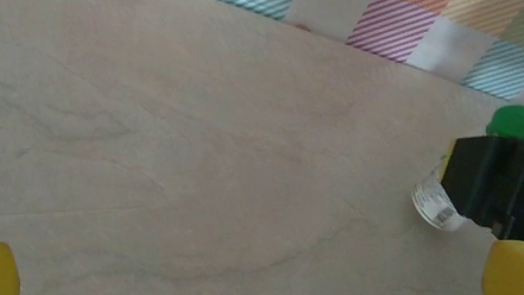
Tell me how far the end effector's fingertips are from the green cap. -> ~31.1 centimetres.
